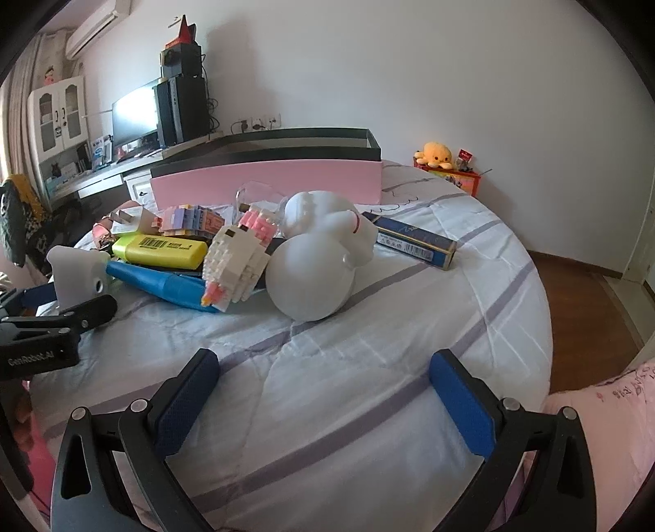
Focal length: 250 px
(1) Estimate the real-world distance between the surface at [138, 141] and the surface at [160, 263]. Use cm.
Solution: 180.2 cm.
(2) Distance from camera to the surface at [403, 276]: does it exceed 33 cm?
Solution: No.
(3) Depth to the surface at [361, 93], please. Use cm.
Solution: 100.4 cm.
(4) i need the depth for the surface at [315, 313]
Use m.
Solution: 0.120 m.
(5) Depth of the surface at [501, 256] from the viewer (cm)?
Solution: 16.7 cm.
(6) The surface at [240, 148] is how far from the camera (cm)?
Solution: 42.2 cm.
